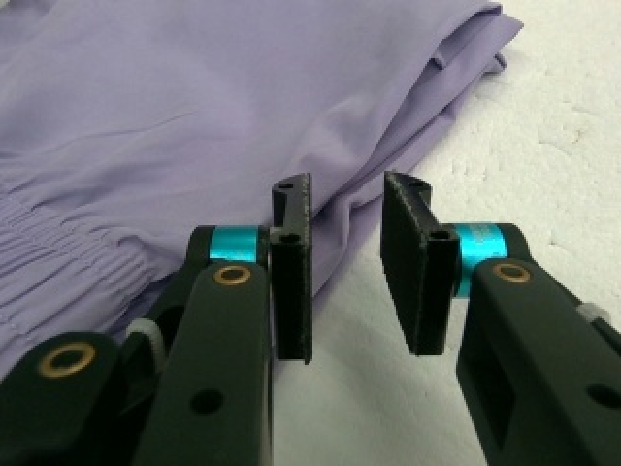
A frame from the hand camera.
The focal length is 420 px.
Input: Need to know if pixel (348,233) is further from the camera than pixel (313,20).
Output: nope
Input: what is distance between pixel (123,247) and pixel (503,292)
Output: about 9.7 cm
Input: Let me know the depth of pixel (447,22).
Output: about 12.7 cm
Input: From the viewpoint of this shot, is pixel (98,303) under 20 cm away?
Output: yep
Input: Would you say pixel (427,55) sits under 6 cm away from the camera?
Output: nope
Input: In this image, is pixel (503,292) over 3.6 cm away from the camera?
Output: yep
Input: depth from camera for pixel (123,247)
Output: about 11.7 cm
